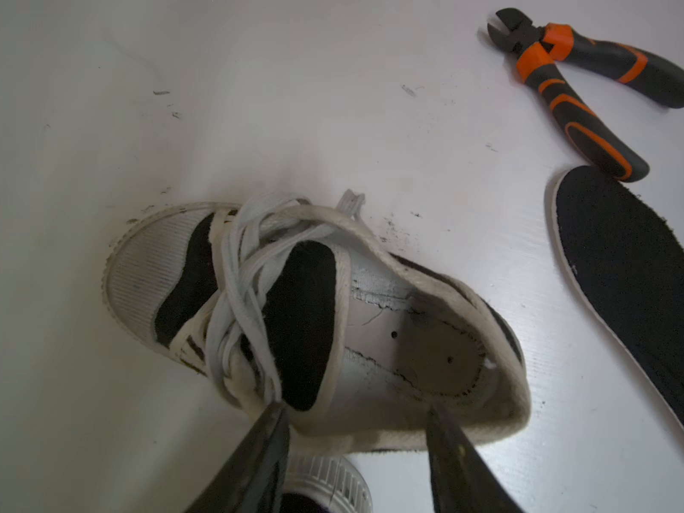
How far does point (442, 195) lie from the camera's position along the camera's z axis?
0.206 metres

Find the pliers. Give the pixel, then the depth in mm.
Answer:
[545,51], 204 mm

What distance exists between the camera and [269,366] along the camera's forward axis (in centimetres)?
11.6

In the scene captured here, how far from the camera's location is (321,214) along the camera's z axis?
0.116 m

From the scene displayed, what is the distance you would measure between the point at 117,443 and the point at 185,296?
0.359ft

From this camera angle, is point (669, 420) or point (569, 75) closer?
point (669, 420)

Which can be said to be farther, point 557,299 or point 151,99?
point 151,99

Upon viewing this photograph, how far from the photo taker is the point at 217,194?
8.38 inches

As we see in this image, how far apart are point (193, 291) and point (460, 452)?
145 millimetres

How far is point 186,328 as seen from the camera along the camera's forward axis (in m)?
0.150

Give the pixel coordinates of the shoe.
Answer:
[302,310]

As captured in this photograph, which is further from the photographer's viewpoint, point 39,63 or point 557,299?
point 39,63

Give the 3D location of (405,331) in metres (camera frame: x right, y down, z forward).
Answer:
(0.040, 0.044, 0.176)

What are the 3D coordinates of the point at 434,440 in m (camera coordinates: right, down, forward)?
(0.027, 0.050, 0.082)

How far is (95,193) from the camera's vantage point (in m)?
0.217

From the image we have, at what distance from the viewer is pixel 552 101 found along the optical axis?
205 mm

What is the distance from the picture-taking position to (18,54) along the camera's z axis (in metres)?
0.239

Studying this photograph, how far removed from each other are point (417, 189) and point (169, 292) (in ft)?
0.563

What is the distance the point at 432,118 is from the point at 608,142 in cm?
12.2
